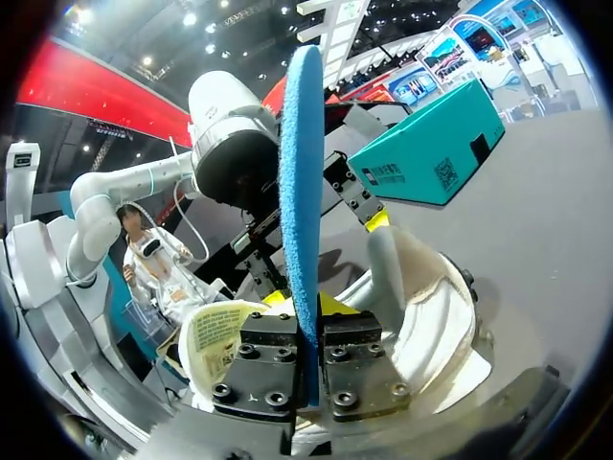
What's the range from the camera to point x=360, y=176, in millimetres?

597

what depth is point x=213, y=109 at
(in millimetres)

192

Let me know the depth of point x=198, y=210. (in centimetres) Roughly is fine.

247

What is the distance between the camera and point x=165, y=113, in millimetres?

4003

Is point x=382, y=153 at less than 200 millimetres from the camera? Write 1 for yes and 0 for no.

0

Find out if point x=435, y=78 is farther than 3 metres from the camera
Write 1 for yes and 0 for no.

1

